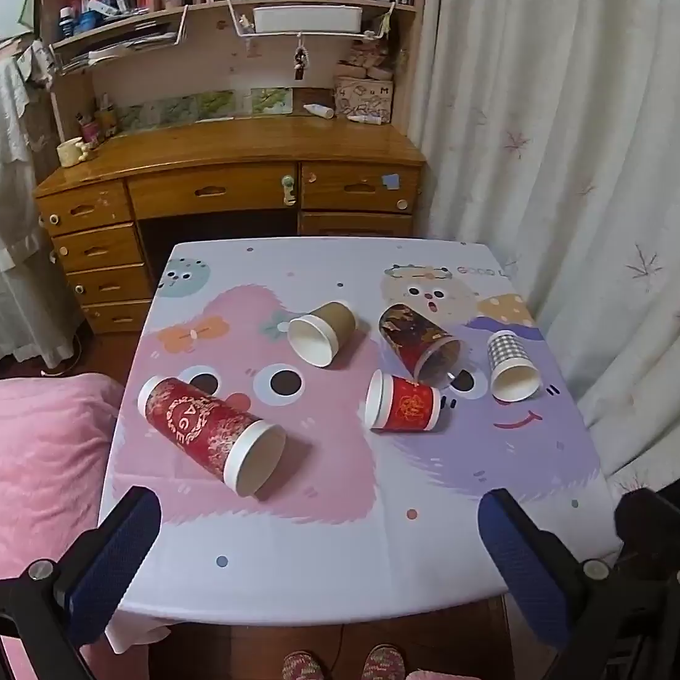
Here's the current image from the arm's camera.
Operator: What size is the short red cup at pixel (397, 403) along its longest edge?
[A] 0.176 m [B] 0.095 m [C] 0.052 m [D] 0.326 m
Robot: B
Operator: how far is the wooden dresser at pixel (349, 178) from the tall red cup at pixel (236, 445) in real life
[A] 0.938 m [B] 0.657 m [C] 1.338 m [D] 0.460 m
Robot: A
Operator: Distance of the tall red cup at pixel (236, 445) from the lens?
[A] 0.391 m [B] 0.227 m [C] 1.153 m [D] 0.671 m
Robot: A
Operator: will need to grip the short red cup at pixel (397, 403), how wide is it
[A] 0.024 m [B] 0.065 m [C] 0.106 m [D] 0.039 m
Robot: B
